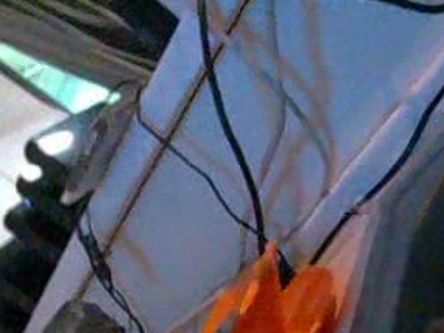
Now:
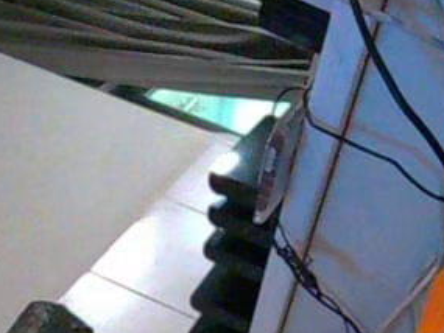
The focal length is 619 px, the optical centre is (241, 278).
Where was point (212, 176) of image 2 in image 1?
[29, 146]
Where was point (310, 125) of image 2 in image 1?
[138, 121]
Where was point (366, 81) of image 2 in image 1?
[199, 95]
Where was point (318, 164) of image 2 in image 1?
[138, 161]
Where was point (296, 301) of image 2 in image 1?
[88, 291]
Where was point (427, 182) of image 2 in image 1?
[234, 205]
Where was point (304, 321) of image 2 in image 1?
hidden
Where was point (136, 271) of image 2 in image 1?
out of view
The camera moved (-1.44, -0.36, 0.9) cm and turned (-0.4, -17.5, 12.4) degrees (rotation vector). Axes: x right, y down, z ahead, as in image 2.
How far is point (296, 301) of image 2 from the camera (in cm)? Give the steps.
In image 1: (88, 291)
Lens distortion: small
Without the rotation = (88, 291) rotated by (0.4, 17.5, -12.4) degrees = (284, 298)
Parallax in x = 284 - 296 = -12 px
Pixels from centre = 284 - 241 = 43 px
Depth = (focal length * move right - pixels from centre * move ahead) / parallax = (619 * (-1.44) - 43 * 0.9) / (-12) = (-891.36 - 38.7) / (-12) = -930.06 / (-12) = 77.5 cm
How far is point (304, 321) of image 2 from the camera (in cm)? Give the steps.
In image 1: hidden, so can't triangulate
Depth by eye ≈ 79.0 cm
